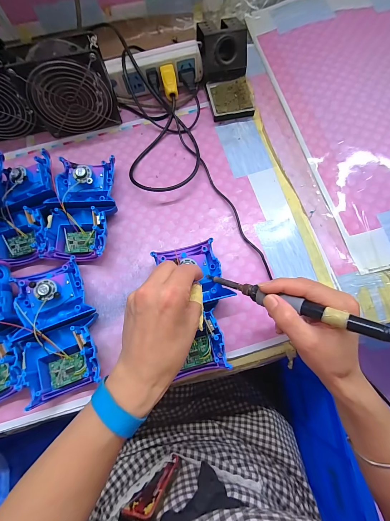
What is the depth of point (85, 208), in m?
0.35
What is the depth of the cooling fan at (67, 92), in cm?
38.6
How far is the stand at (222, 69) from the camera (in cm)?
41.8
